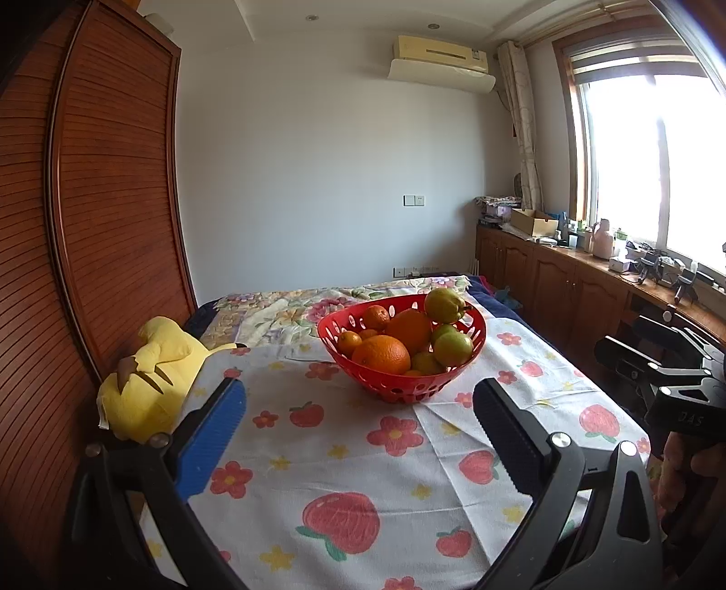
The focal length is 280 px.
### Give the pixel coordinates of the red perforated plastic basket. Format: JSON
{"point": [402, 363]}

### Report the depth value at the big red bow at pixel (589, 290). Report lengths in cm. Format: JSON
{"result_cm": null}

